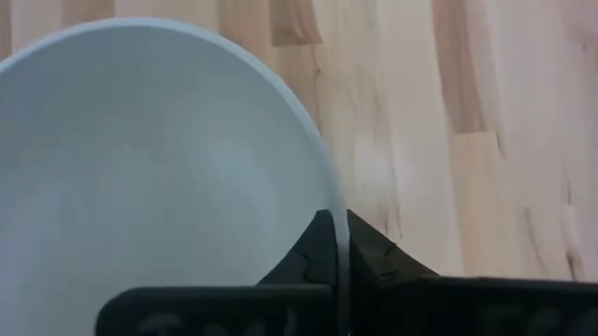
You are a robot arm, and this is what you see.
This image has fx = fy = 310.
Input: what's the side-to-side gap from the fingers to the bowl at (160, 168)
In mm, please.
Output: left by 78
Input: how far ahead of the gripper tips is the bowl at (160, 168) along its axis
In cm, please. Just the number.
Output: 4.2
